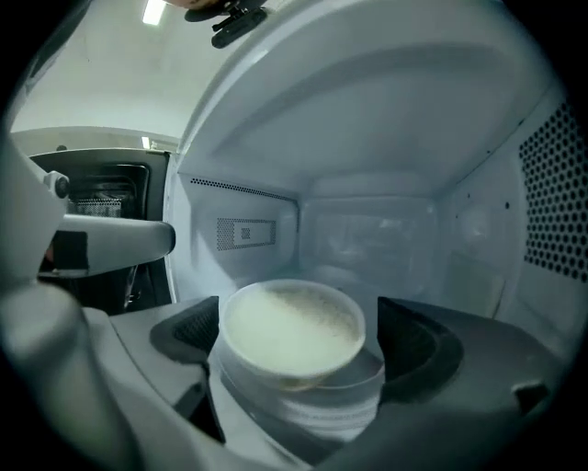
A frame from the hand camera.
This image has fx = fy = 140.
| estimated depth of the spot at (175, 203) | 0.136 m. |
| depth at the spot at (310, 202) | 0.301 m. |
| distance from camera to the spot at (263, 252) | 0.279 m. |
